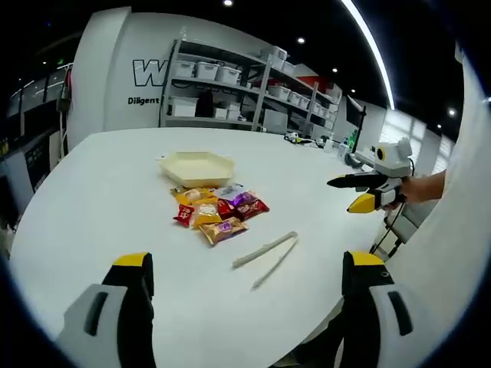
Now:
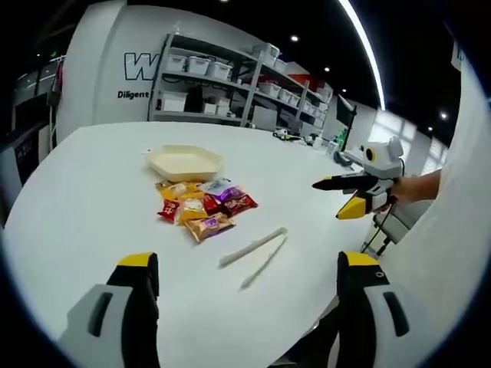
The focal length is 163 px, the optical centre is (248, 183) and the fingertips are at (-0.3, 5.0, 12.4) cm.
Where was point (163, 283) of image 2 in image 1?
[175, 284]
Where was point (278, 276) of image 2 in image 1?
[288, 278]
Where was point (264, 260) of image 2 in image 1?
[274, 262]
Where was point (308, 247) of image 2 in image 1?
[317, 250]
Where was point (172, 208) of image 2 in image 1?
[187, 213]
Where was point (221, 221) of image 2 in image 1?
[234, 225]
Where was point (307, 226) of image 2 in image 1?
[317, 230]
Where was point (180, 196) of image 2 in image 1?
[195, 202]
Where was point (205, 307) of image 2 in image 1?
[216, 307]
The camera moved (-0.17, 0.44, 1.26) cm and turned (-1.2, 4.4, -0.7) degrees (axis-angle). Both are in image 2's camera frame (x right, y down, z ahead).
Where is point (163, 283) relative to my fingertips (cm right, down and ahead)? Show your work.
In image 1: (175, 284)
Lens distortion: too large to triangulate
Depth ~ 15.0 cm
Right of the camera ~ -10.3 cm
Down from the camera ~ 12.1 cm
From the fingertips = (right, down, depth) - fingertips = (-10.3, 12.1, 15.0) - (-0.3, 5.0, 12.4) = (-10.0, 7.1, 2.6) cm
If I closed now, would that point be between the fingertips? no
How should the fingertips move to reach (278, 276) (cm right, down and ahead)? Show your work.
In image 1: (288, 278)
Lens distortion: too large to triangulate
Depth ~ 20.6 cm
Right of the camera ~ 4.4 cm
Down from the camera ~ 13.5 cm
From the fingertips = (right, down, depth) - fingertips = (4.4, 13.5, 20.6) - (-0.3, 5.0, 12.4) = (4.7, 8.5, 8.2) cm
If I closed now, would that point be between the fingertips? no
